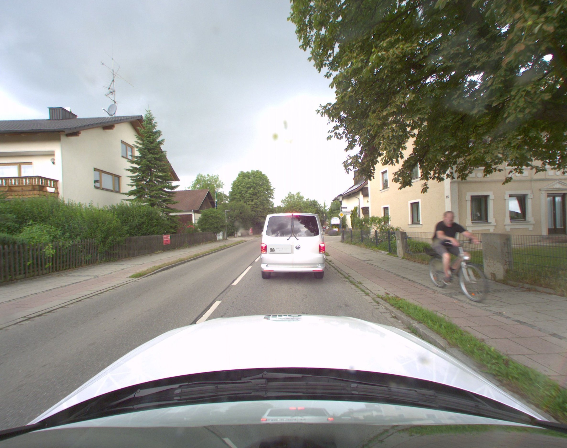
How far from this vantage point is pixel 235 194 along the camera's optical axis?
5119cm

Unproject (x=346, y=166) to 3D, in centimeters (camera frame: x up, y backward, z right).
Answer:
(161, -665, 179)

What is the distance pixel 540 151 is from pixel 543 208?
707cm

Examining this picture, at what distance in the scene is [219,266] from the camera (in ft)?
30.7

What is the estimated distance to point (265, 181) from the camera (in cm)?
5292

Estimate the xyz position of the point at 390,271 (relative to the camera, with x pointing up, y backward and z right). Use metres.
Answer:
(-1.50, -7.49, 3.44)

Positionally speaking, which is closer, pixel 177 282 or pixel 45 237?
pixel 177 282

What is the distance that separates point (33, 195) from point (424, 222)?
21.2m

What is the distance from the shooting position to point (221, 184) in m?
50.5

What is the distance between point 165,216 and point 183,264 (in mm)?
7622

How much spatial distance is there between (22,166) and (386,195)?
78.2 ft

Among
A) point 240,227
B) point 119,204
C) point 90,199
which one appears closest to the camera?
point 90,199

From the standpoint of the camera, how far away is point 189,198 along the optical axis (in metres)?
42.1

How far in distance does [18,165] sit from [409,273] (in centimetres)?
2082

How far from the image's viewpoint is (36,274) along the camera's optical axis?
7.05 m

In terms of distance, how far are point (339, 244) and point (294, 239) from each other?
1283 centimetres

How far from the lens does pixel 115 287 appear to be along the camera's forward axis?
6.17 metres

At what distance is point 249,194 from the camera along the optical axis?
4910 cm

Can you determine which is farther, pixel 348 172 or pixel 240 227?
pixel 240 227

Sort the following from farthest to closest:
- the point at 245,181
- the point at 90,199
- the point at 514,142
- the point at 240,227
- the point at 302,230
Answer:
1. the point at 245,181
2. the point at 240,227
3. the point at 90,199
4. the point at 302,230
5. the point at 514,142

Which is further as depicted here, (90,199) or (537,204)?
(90,199)

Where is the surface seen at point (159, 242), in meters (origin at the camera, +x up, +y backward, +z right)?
(-1.11, -14.14, -7.61)

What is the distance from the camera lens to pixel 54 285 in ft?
20.8
